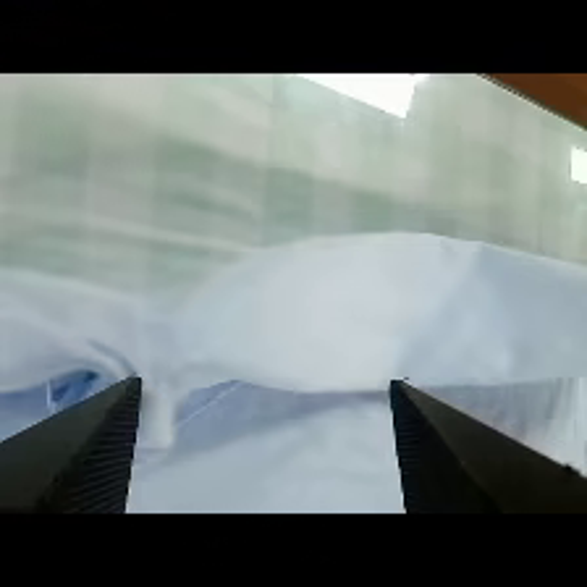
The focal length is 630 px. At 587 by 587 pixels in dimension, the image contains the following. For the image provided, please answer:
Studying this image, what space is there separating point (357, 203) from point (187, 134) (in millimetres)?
139

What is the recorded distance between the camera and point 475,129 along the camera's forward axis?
54.2 cm

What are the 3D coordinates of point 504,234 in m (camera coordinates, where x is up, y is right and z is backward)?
(0.061, 0.204, -0.556)

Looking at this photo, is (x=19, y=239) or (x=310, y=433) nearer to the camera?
(x=19, y=239)

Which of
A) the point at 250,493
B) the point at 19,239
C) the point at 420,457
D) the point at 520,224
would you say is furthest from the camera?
the point at 520,224

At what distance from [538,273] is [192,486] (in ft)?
1.269

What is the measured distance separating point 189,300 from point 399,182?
0.668ft

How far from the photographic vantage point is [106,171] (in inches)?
13.78

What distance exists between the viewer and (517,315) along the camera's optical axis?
559mm

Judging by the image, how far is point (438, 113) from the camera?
0.515 meters

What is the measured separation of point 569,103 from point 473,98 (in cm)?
15.4

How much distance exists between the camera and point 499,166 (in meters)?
0.557

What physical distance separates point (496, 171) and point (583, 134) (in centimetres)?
15.8

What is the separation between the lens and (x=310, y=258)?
429mm

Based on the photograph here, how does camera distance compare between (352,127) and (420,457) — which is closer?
(420,457)

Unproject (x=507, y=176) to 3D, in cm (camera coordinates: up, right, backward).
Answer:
(11.4, 20.9, -56.3)

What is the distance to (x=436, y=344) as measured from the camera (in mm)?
496

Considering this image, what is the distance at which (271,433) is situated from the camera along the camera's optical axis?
15.75 inches

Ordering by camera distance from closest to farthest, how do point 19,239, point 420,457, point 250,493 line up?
point 420,457 → point 19,239 → point 250,493

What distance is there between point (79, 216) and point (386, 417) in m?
0.258

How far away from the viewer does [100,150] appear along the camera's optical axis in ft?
1.147

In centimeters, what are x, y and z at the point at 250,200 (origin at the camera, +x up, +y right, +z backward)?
(6.6, -1.5, -40.4)

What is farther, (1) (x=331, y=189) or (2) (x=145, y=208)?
(1) (x=331, y=189)
